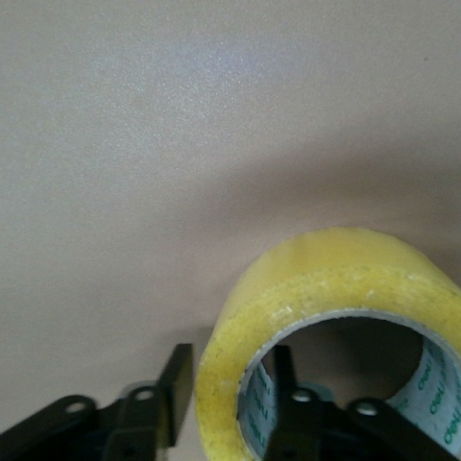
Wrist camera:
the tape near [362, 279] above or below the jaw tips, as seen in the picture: above
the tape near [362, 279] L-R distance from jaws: 1.7 in right
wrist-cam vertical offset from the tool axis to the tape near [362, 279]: 2.0 in up
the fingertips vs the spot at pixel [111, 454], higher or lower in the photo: higher
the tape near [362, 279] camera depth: 4.5 in
